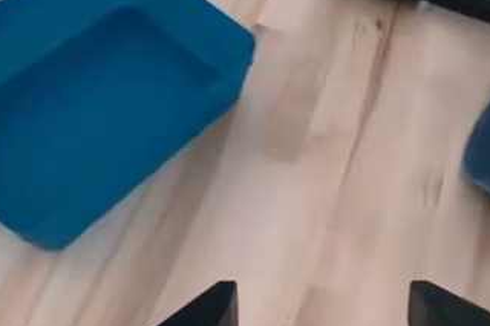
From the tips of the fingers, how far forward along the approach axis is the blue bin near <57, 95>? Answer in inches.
~14.6 in
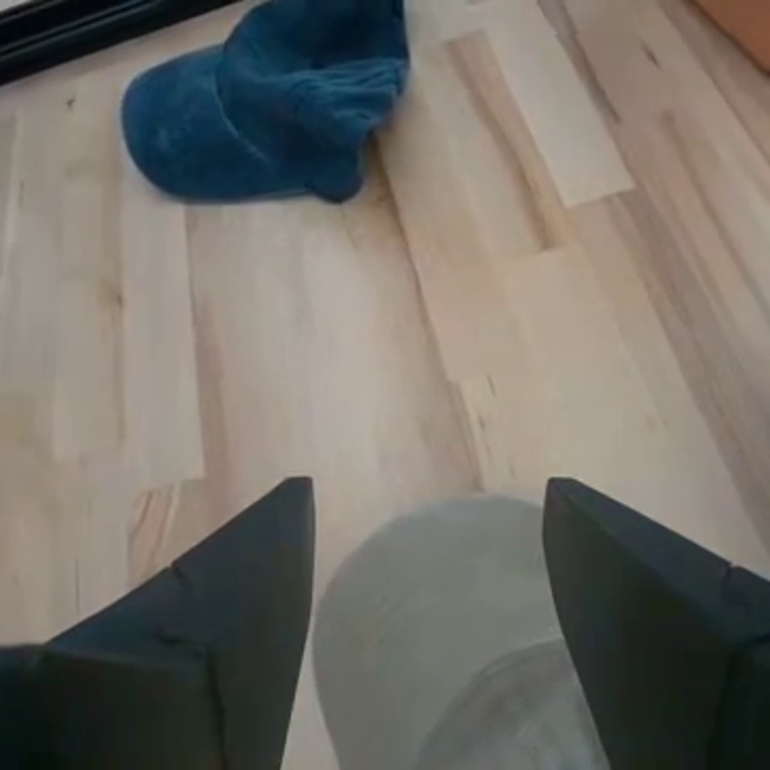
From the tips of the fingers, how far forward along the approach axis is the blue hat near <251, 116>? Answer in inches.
~14.4 in
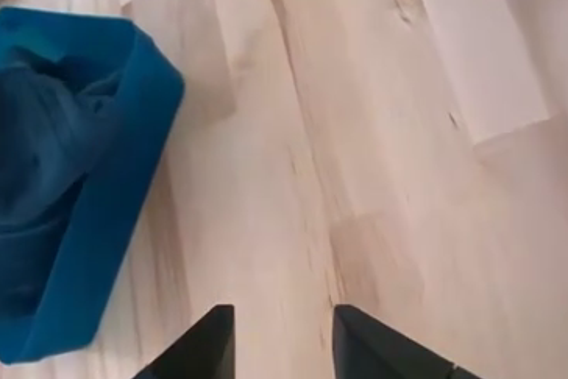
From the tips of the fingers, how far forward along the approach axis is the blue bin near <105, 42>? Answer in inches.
~12.2 in
